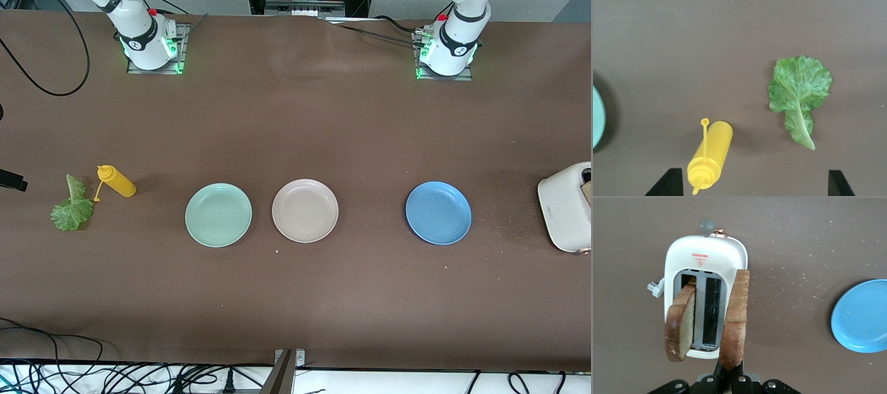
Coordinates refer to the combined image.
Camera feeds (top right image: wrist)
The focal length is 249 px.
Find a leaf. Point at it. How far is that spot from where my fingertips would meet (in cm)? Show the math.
Where the fingertips would meet: pixel (757, 175), depth ≈ 16.4 cm
Leaf: pixel (798, 91), depth ≈ 45.1 cm
Forward = object depth - fingertip depth = 45.1 - 16.4 = 28.7 cm
Right of the fingertips ≈ 5.5 cm
Down from the fingertips ≈ -4.8 cm
Total distance = √(forward² + right² + down²) = √(28.7² + 5.5² + (-4.8)²) = 29.6 cm
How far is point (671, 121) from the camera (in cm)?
47.9
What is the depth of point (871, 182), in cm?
52.5
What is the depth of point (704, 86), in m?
0.464
